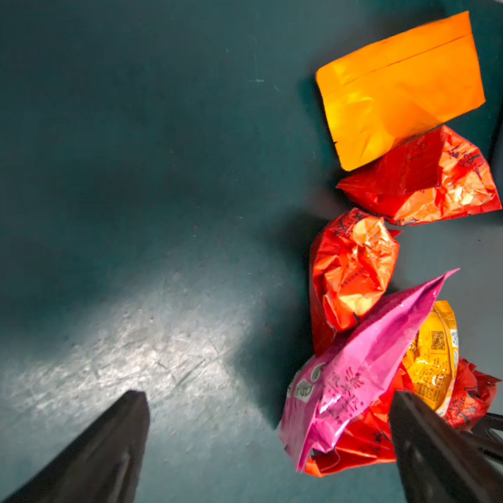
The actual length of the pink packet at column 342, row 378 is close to 12.2 cm.
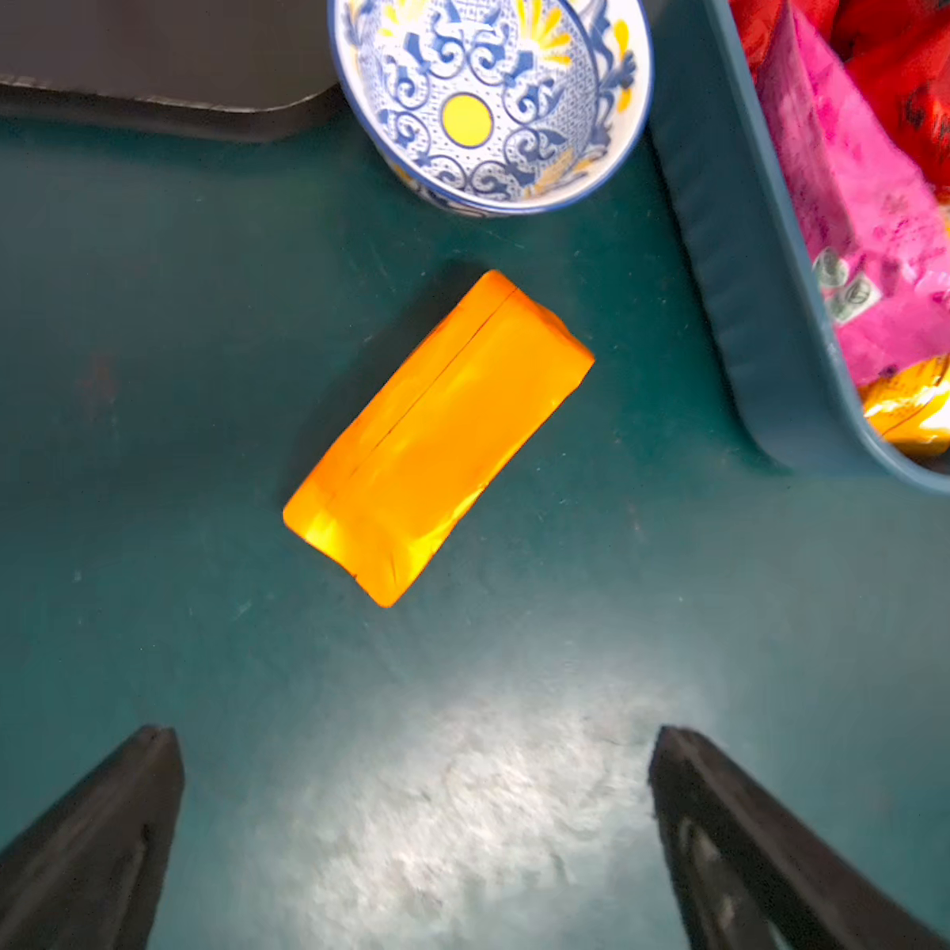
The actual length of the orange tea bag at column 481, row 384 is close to 12.5 cm.
